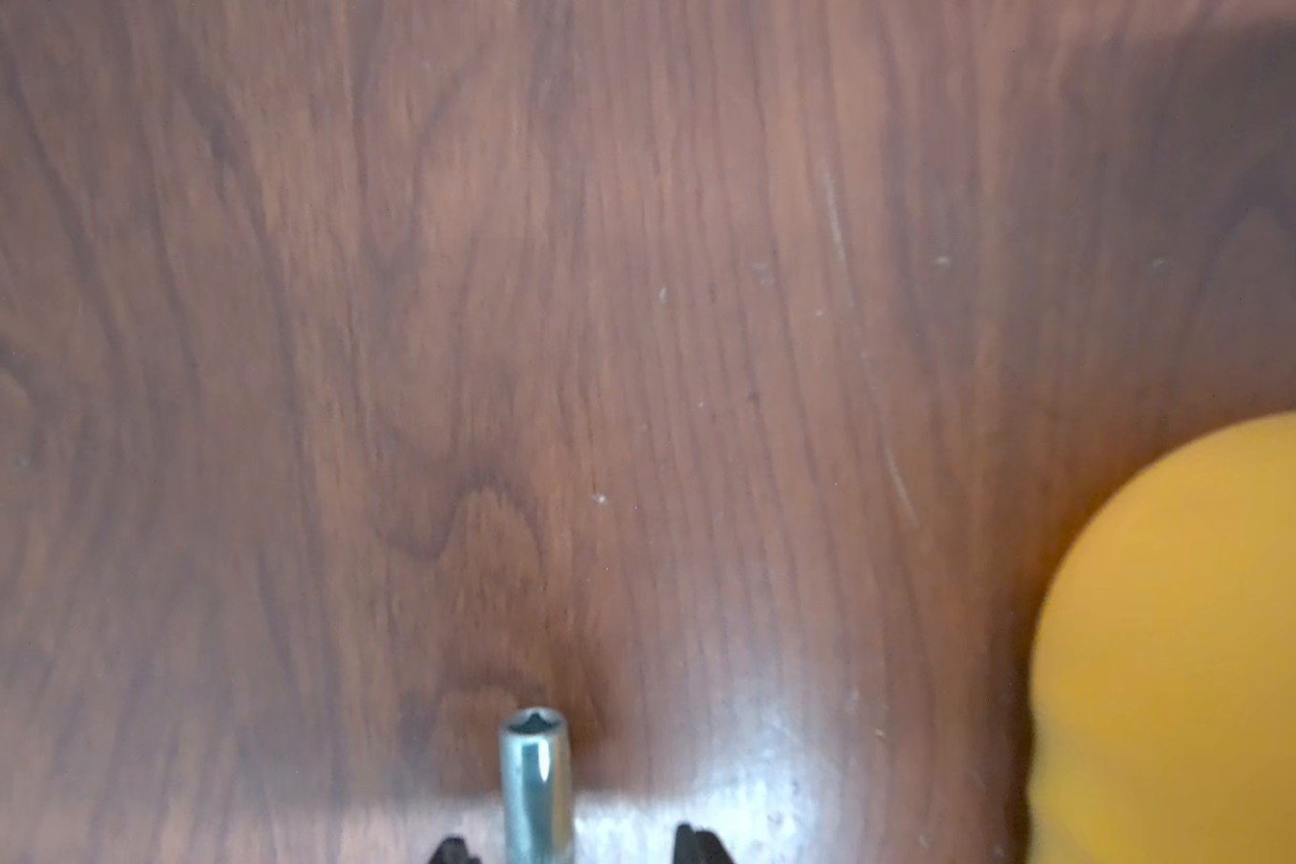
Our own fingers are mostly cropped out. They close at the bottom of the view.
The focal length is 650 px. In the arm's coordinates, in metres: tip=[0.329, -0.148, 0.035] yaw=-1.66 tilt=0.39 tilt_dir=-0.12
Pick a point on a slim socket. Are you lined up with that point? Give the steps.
Slim socket: at (535, 794)
Where the gripper would land: (587, 765)
Offset right in the image ≈ -0.009 m
Offset up in the image ≈ -0.001 m
Image right, in the arm's axes = (cos(yaw), sin(yaw)) = (cos(-1.66), sin(-1.66)) = (-0.089, -0.996)
Image up, in the arm's axes = (-sin(yaw), cos(yaw)) = (0.996, -0.089)
Move = offset right × image right + offset up × image up = -0.009 × (-0.089, -0.996) + (-0.001) × (0.996, -0.089) = (0.000, 0.009) m
New position = tip + move = (0.329, -0.148) + (0.000, 0.009) = (0.329, -0.139) m
Length of the move = √(0.000² + 0.009²) = 0.009 m
Lined up (within 0.02 m)? 0.009 < 0.02, so yes
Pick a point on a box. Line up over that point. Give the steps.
Box: at (1225, 693)
Where the gripper would land: (587, 765)
Offset right in the image ≈ 0.073 m
Offset up in the image ≈ 0.029 m
Image right, in the arm's axes = (cos(yaw), sin(yaw)) = (cos(-1.66), sin(-1.66)) = (-0.089, -0.996)
Image up, in the arm's axes = (-sin(yaw), cos(yaw)) = (0.996, -0.089)
Move = offset right × image right + offset up × image up = 0.073 × (-0.089, -0.996) + 0.029 × (0.996, -0.089) = (0.022, -0.075) m
New position = tip + move = (0.329, -0.148) + (0.022, -0.075) = (0.351, -0.223) m
Length of the move = √(0.022² + (-0.075)²) = 0.078 m
Lined up to begin with (within 0.02 m)? 0.078 ≥ 0.02, so no
